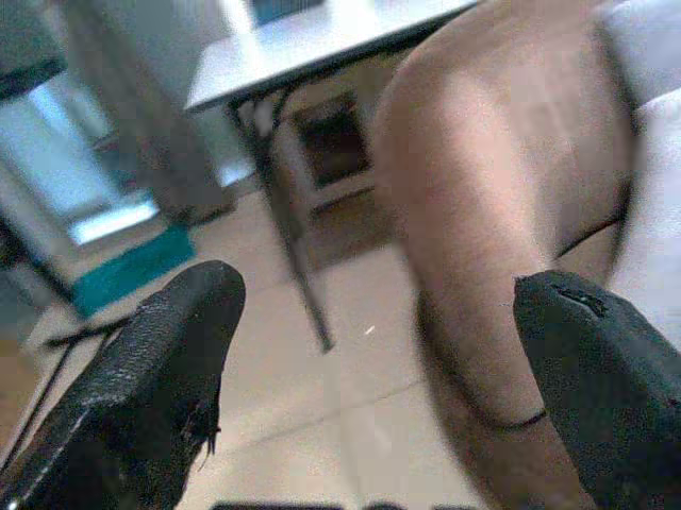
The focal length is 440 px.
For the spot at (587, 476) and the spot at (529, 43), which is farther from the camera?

spot at (529, 43)

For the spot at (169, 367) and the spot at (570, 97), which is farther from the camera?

spot at (570, 97)

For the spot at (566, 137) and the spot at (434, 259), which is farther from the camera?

spot at (566, 137)

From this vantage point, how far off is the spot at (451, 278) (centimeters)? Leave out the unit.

42.7

